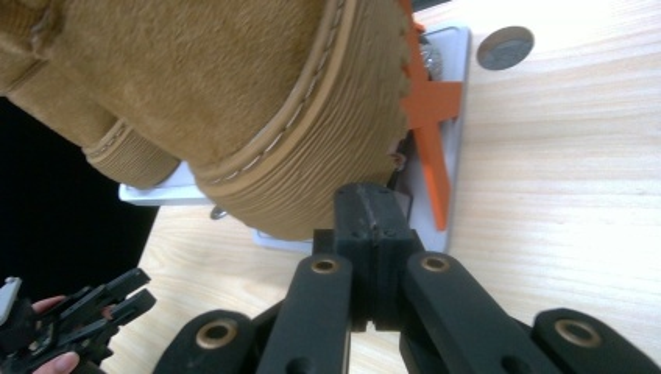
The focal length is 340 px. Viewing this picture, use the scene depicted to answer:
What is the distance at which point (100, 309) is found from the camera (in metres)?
0.390

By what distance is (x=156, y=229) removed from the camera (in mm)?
600

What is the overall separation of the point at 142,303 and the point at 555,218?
42.9cm

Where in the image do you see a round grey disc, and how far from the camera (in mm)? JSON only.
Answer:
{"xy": [505, 47], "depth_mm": 316}

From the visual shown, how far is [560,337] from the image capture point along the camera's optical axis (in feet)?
0.175

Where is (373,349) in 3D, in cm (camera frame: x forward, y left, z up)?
(29.4, -3.9, -14.1)

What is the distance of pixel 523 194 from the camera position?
267mm

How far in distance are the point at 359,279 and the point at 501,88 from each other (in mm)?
294

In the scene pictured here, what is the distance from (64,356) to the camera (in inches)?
12.82

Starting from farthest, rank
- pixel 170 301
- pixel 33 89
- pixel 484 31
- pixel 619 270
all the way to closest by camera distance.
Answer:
pixel 170 301, pixel 484 31, pixel 619 270, pixel 33 89

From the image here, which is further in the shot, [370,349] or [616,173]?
[370,349]

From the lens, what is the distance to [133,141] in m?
0.227

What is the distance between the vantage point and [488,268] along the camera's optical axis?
26.3cm

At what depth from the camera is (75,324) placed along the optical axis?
371mm

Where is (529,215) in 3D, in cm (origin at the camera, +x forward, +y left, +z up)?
(25.9, -15.4, -2.1)

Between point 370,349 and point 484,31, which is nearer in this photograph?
point 370,349

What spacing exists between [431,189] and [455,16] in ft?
0.696

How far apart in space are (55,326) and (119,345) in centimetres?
22.1
